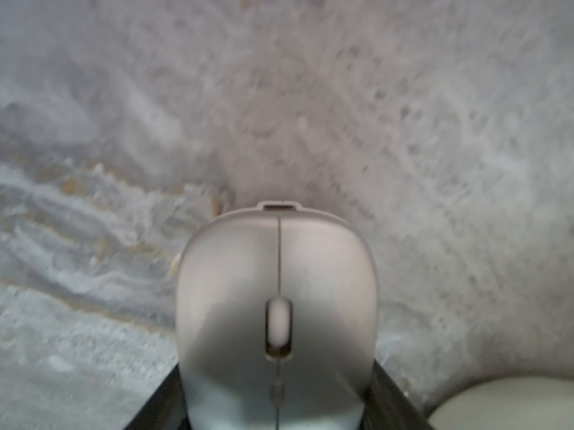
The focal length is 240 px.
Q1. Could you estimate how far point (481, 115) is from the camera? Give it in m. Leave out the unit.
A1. 0.068

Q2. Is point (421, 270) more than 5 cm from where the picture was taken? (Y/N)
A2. Y.

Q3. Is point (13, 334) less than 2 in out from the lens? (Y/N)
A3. N.

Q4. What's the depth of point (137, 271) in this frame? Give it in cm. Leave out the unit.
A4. 8.3

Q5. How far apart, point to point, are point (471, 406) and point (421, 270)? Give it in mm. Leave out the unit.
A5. 70

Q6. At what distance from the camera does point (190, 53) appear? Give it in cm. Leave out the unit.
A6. 6.0

